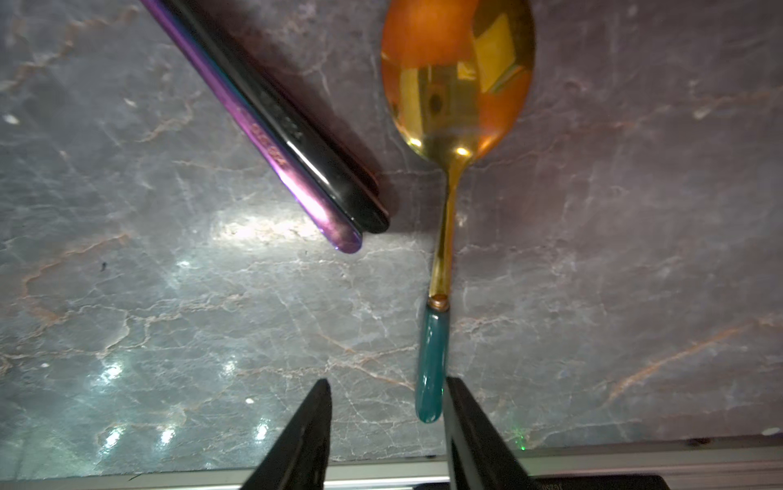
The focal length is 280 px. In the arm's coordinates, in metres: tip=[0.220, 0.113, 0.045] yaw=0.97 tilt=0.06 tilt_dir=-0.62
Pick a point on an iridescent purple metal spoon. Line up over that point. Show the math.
Iridescent purple metal spoon: pixel (270, 139)
Spot straight below the gripper: (388, 313)
Gap right in the image ~ -0.037 m
Gap up in the image ~ 0.073 m
Image right, in the arm's axes = (cos(yaw), sin(yaw)) = (cos(0.97), sin(0.97)) = (0.565, 0.825)
Image up, in the arm's axes = (-sin(yaw), cos(yaw)) = (-0.825, 0.565)
Move = gap right * image right + gap up * image up = -0.037 * (0.565, 0.825) + 0.073 * (-0.825, 0.565) = (-0.081, 0.011) m
New position = tip + move = (0.220, 0.113) + (-0.081, 0.011) = (0.139, 0.124) m
Distance to move = sqrt((-0.081)**2 + 0.011**2) = 0.082 m
Lined up before moving (within 0.02 m)? 0.082 >= 0.02, so no
